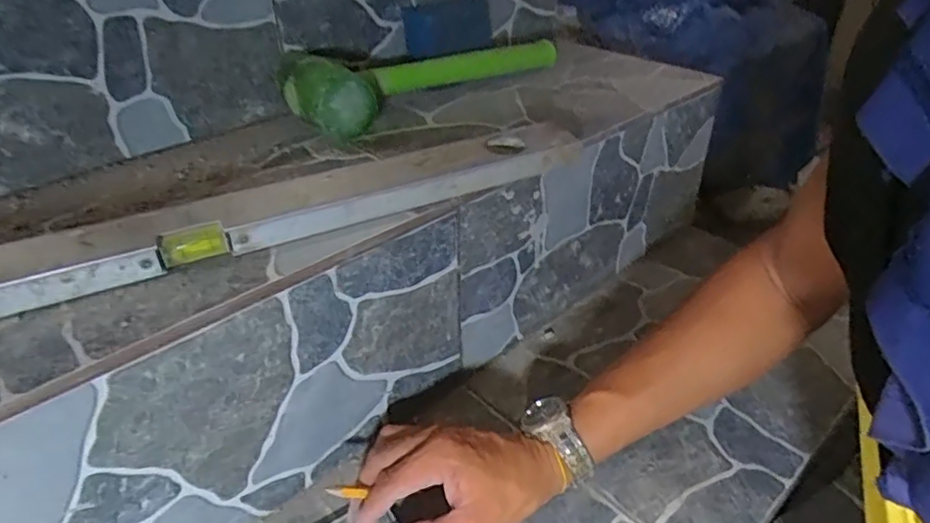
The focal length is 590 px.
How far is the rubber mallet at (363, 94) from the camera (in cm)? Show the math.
Edge pixels: (278, 77), (555, 62)
True span ≈ 28.7 cm
Span in pixels = √((555 - 278)² + (77 - 62)²) = 277 px
Distance from the camera = focal length × true span / span in pixels = 590 × 28.7 / 277 = 61.1 cm
